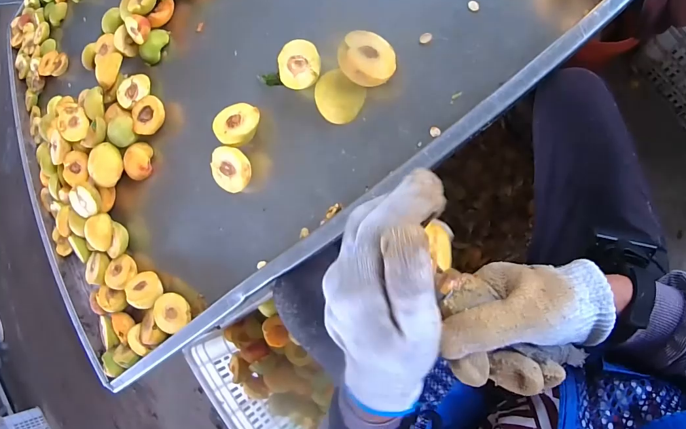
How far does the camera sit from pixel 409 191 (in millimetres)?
225

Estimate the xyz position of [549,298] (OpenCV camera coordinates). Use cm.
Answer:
(12.0, 5.3, 21.1)

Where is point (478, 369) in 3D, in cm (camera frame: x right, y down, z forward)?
(8.4, 10.1, 23.1)

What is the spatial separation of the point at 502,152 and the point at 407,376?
25.26 inches

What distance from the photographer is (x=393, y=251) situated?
206 mm

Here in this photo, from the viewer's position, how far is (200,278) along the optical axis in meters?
0.59

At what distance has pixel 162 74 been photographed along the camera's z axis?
625 mm

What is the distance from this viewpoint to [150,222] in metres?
0.65

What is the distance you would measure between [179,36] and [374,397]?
0.64 m

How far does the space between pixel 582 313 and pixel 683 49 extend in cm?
64.4

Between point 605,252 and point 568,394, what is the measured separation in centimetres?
11.3

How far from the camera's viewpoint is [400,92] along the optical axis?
47.2 cm

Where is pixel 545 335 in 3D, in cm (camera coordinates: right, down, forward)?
(11.6, 7.4, 20.7)

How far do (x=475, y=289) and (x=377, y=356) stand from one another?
6.9 centimetres

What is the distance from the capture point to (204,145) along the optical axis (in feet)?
1.93

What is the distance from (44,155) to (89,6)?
37.1cm

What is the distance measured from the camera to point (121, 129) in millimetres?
582

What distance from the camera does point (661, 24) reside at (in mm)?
379
